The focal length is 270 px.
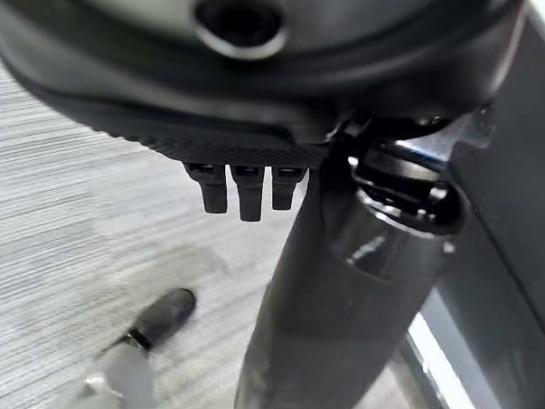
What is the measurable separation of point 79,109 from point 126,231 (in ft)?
1.94

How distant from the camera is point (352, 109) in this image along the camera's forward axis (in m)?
0.06

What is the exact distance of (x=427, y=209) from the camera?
6.6 cm

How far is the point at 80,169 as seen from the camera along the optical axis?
0.60 metres

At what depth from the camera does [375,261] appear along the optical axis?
66 millimetres

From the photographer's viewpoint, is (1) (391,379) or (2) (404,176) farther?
(1) (391,379)

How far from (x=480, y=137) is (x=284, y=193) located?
0.10 metres

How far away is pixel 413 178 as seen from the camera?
0.225 feet

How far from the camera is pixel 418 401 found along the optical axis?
60.6cm

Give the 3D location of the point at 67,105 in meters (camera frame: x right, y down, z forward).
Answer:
(-0.043, -0.021, 0.060)

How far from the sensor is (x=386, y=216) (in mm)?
63

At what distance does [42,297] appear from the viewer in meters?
0.52

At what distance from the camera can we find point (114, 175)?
61.3cm

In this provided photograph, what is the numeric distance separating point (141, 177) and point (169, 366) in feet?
1.29

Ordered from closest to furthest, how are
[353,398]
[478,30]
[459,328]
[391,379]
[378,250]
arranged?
[478,30], [378,250], [353,398], [459,328], [391,379]

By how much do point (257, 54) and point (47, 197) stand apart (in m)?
0.69

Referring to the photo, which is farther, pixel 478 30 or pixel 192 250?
pixel 192 250

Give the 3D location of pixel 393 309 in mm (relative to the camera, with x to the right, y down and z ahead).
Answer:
(32, 28, 70)

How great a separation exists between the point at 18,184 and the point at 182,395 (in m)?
0.53

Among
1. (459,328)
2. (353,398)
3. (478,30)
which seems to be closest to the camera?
(478,30)

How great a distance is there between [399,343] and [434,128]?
0.06 m

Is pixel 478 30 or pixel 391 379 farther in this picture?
pixel 391 379

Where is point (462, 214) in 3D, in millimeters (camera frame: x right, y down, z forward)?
(46, 3, 65)
